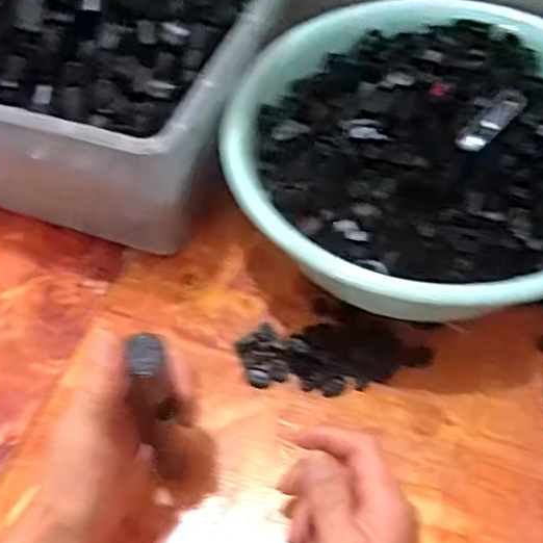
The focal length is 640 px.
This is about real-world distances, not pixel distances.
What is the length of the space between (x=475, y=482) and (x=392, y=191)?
21.2 centimetres

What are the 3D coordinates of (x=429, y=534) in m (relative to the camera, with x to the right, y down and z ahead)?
(0.107, 0.179, 0.417)

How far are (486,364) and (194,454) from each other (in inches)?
9.09

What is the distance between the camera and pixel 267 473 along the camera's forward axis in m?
0.443

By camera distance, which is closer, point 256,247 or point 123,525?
point 123,525

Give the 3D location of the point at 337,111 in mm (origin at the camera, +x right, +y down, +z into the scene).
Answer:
(49, -117, 518)

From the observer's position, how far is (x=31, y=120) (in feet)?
1.450

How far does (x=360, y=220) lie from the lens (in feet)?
1.518

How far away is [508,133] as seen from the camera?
1.628ft

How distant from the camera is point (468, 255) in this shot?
1.512ft

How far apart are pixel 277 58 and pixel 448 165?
0.165 metres

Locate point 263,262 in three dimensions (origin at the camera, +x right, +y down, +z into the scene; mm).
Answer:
(-8, -4, 544)

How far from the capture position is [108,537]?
0.400 metres

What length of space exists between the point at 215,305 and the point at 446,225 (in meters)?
0.184

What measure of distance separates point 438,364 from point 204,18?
0.320m

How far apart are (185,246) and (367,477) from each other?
27.2cm

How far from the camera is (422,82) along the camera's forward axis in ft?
1.688

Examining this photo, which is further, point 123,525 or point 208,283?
point 208,283

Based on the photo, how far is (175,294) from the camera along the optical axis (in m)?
0.525

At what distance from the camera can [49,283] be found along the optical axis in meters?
0.526
